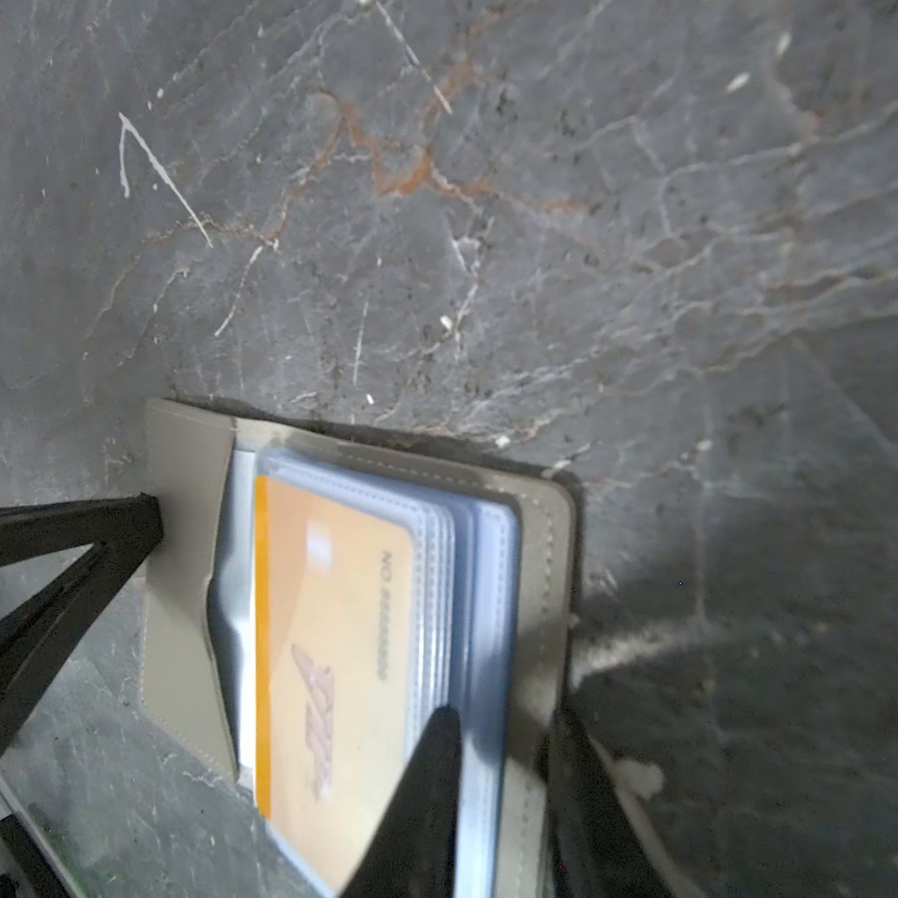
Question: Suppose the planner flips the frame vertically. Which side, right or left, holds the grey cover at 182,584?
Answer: left

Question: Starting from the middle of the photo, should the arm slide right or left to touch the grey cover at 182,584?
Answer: left

